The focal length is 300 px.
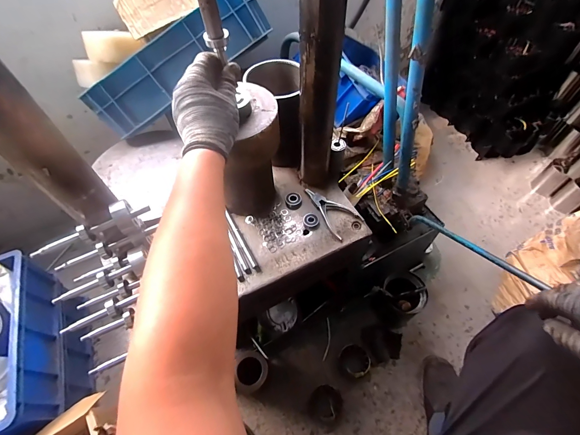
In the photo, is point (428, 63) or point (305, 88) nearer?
point (305, 88)

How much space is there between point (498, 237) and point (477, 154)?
396 millimetres

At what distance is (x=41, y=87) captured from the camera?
0.806m

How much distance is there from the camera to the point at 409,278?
0.829 m

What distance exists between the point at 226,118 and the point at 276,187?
11.14 inches

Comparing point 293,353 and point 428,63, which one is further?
point 428,63

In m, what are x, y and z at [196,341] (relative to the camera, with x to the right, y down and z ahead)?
(-0.073, 0.098, 0.245)

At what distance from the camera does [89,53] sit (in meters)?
0.720

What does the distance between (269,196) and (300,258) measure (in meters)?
0.149

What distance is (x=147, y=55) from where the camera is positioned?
632mm

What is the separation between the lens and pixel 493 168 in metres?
1.209

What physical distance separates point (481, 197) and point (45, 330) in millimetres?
1443

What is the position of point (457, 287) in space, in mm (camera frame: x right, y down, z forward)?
(549, 227, 961)

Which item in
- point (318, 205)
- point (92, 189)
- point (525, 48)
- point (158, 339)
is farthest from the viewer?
point (525, 48)

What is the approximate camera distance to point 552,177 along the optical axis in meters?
1.086

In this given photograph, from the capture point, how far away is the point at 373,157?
32.49 inches

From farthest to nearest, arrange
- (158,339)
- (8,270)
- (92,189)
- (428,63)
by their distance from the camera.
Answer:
(428,63)
(8,270)
(92,189)
(158,339)

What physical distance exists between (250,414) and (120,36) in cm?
97.2

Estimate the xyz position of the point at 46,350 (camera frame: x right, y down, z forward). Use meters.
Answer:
(-0.563, 0.306, 0.732)

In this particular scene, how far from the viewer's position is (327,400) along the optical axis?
78.2 centimetres

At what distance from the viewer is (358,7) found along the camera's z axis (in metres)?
1.041

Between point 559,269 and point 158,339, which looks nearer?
point 158,339

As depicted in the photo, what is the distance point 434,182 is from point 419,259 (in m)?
0.392
